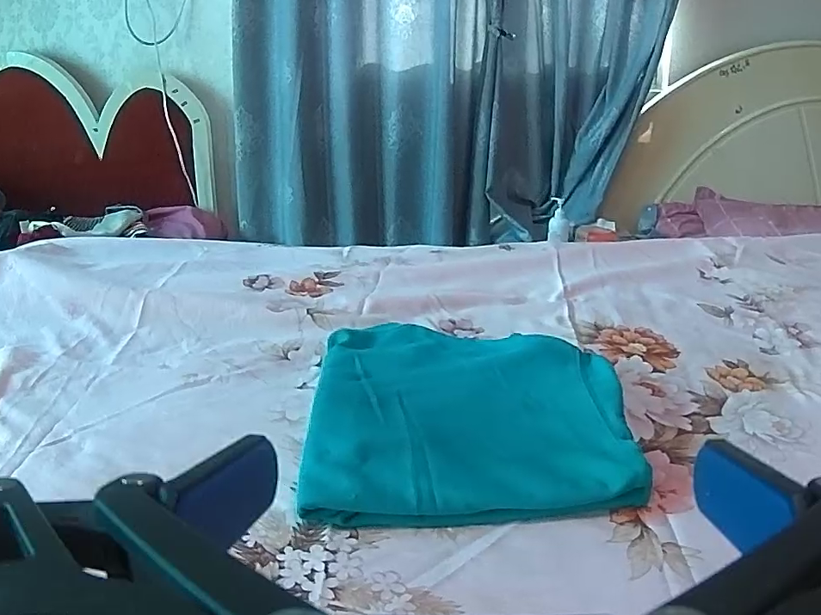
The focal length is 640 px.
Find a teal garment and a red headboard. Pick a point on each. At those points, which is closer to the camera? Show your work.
Teal garment: pixel (426, 427), depth ≈ 49.4 cm
Red headboard: pixel (29, 132), depth ≈ 170.5 cm
Compare the depths: 49.4 < 170.5
Answer: teal garment
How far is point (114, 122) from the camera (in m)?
1.756
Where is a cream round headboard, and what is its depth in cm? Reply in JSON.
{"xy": [808, 119], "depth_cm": 202.0}
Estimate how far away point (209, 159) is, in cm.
186.6
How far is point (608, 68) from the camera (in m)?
1.897
